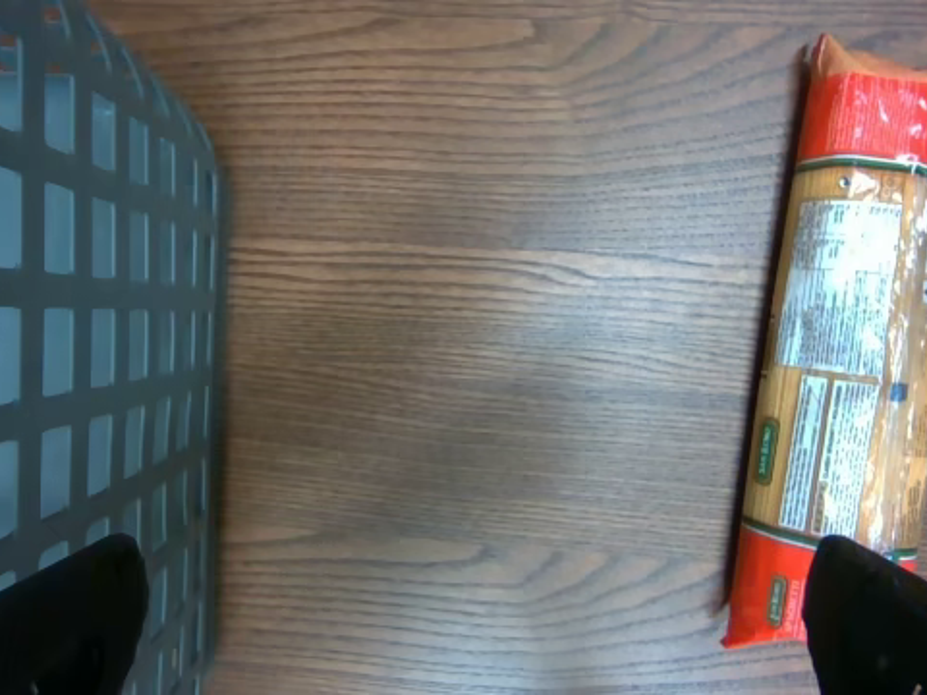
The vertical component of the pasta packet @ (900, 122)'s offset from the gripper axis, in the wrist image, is 4.0 cm up.
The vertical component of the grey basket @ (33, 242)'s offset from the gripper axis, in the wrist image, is 1.8 cm up.
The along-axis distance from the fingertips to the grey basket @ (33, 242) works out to 11.5 cm.
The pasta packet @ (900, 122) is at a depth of 28.9 cm.
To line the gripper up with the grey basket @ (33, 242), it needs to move 13.2 cm left.
